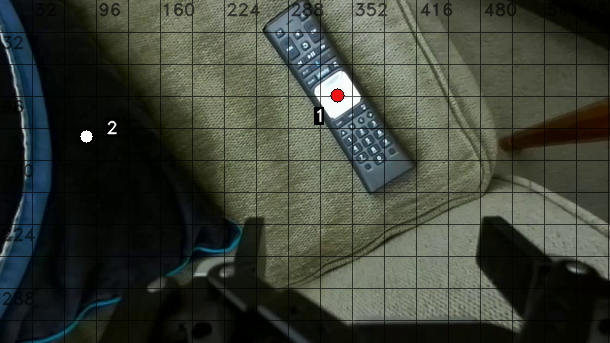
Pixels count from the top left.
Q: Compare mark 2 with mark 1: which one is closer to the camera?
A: Mark 2.
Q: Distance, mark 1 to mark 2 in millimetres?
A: About 210 millimetres.
